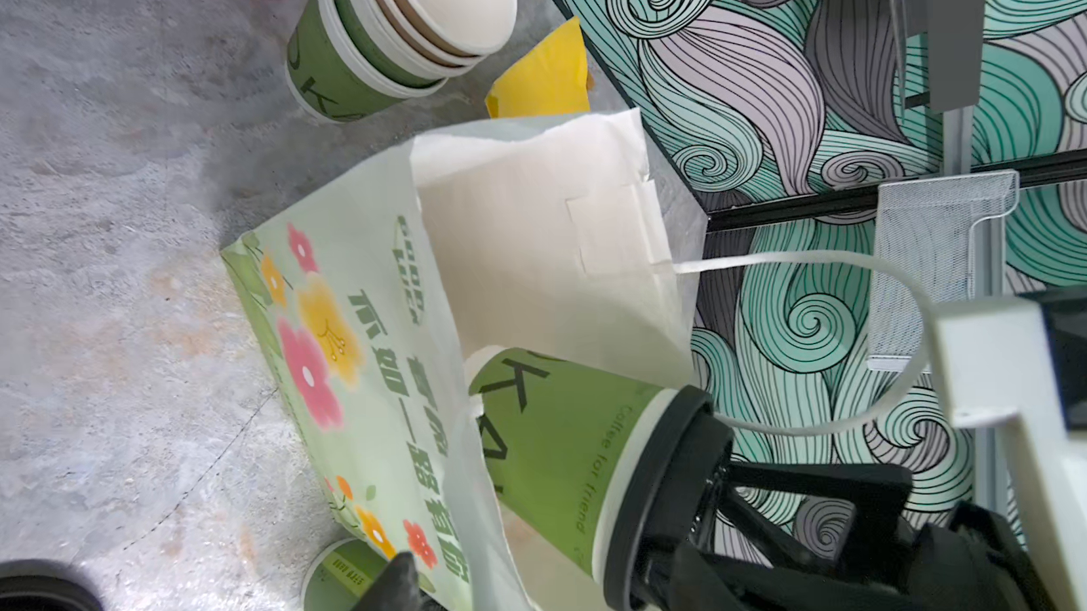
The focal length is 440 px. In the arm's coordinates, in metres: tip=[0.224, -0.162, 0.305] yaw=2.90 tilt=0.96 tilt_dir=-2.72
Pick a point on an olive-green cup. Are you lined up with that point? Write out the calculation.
Olive-green cup: pixel (553, 452)
Where the gripper would land if it went straight down: (214, 415)
Error right in the image ≈ 0.069 m
Error up in the image ≈ 0.001 m
Image right, in the arm's axes = (cos(yaw), sin(yaw)) = (cos(2.90), sin(2.90)) = (-0.971, 0.239)
Image up, in the arm's axes = (-sin(yaw), cos(yaw)) = (-0.239, -0.971)
Move = error right × image right + error up × image up = 0.069 × (-0.971, 0.239) + 0.001 × (-0.239, -0.971) = (-0.067, 0.016) m
Target = tip + move = (0.224, -0.162) + (-0.067, 0.016) = (0.157, -0.146) m
Distance to move = √((-0.067)² + 0.016²) = 0.069 m
Lined up (within 0.02 m)? 0.069 ≥ 0.02, so no
